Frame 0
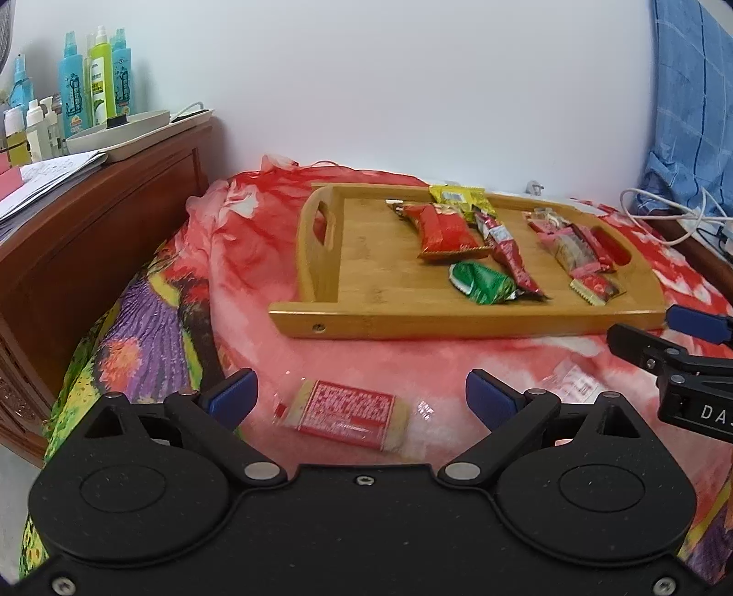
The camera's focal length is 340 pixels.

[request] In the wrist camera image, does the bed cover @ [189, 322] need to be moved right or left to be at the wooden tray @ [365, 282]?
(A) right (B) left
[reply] A
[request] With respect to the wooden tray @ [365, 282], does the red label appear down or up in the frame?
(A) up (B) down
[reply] B
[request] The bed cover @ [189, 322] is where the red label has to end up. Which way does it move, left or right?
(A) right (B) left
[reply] B
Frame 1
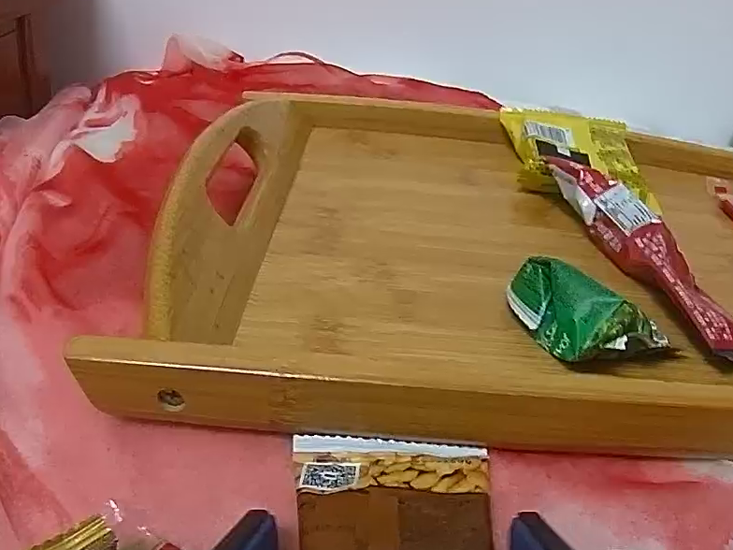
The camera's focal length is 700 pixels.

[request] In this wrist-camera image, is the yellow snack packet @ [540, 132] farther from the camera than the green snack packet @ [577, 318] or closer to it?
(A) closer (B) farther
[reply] B
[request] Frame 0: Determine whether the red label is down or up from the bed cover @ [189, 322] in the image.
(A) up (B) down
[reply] B
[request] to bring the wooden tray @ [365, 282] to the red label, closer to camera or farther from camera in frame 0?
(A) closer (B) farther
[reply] A
